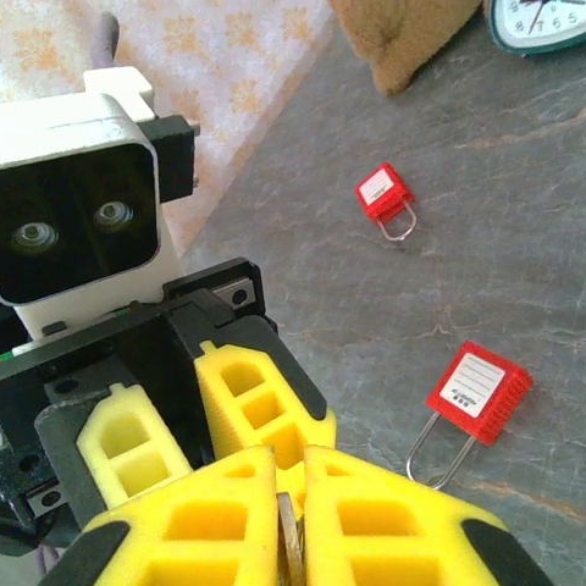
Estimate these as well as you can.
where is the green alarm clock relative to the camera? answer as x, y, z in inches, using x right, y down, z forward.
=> (7.0, -7.8, 14.1)
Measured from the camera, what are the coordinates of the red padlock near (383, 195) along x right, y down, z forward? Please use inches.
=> (3.0, -3.1, 15.7)
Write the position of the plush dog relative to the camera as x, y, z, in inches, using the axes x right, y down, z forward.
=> (3.8, -9.5, 17.8)
